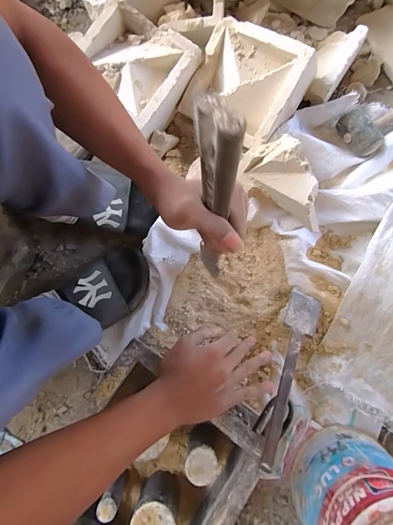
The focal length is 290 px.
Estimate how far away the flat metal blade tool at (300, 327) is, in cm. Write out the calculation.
Opposite edges: (306, 295), (267, 473)
Real size across the view ~ 29.0 cm
Size in the image = sqrt((306 - 267)**2 + (473 - 295)**2) = 182 px
Distance from the camera = focal length * real size / size in the image = 290 * 29.0 / 182 = 46.2 cm
